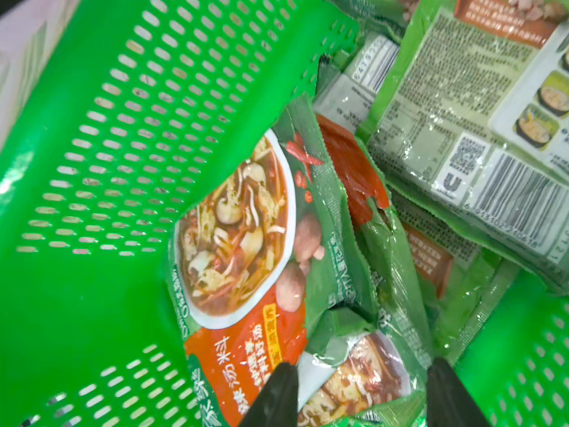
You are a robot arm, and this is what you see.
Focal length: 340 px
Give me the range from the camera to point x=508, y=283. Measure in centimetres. 14.2
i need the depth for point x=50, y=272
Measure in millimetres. 213
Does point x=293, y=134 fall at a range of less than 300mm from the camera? Yes
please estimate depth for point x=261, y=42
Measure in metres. 0.207
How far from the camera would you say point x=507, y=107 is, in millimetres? 131
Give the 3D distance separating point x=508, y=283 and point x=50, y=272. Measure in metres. 0.234
